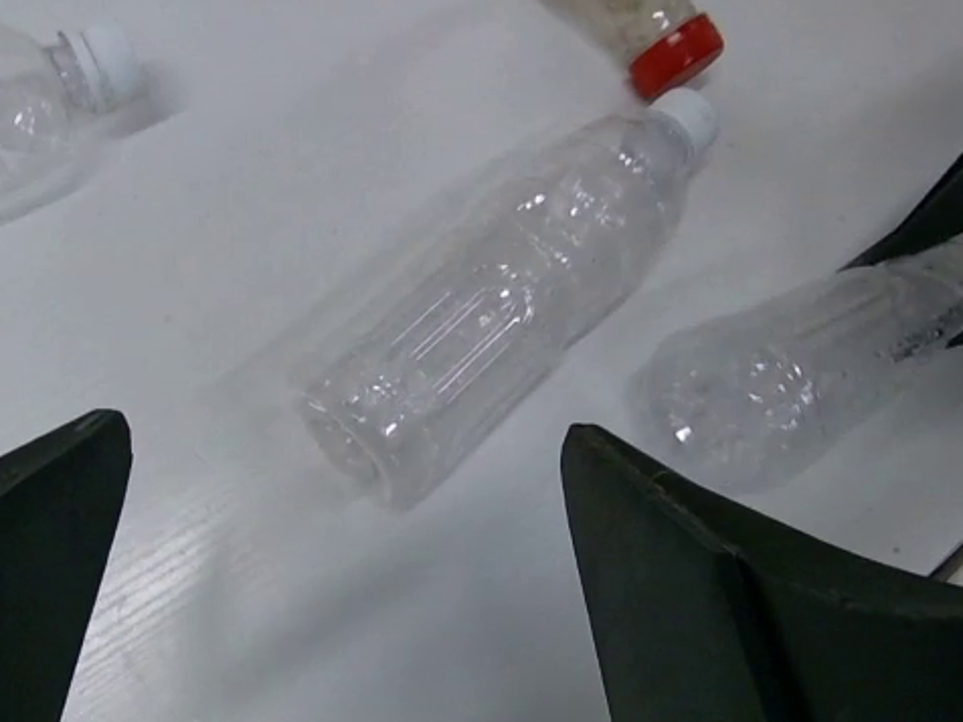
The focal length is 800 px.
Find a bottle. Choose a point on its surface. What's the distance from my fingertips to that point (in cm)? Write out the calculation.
Where the fingertips would meet: pixel (341, 436), depth ≈ 14.9 cm
Bottle: pixel (561, 243), depth ≈ 29.0 cm
Ahead = object depth − fingertip depth = 29.0 − 14.9 = 14.1 cm
Right of the fingertips ≈ 7.4 cm
Down from the fingertips ≈ -5.4 cm
Distance = √(ahead² + right² + down²) = √(14.1² + 7.4² + (-5.4)²) = 16.8 cm
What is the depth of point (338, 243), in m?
0.336
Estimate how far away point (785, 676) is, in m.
0.069
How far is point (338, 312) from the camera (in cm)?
32.6
